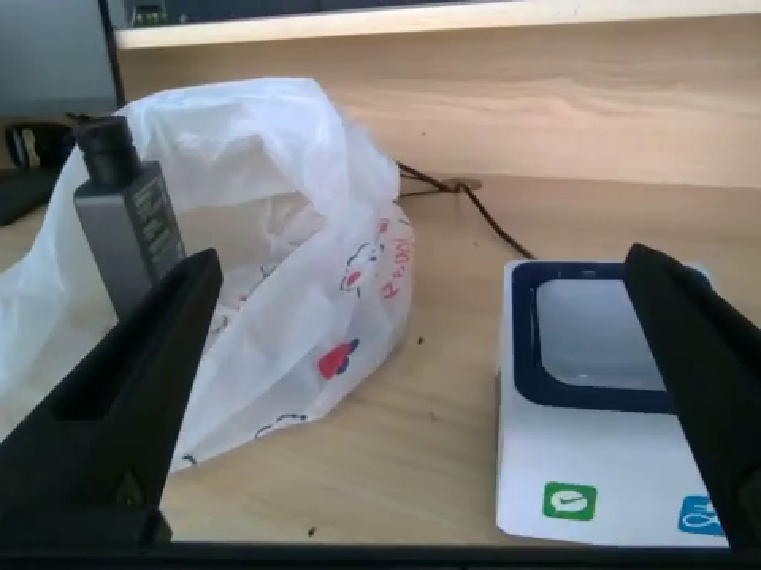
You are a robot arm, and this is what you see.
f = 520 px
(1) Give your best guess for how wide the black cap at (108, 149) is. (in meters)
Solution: 0.032
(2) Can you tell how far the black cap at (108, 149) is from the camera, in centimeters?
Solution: 33.5
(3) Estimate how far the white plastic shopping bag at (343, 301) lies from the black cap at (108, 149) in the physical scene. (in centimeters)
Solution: 18.6
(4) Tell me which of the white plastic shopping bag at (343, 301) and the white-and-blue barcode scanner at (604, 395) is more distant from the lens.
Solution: white plastic shopping bag
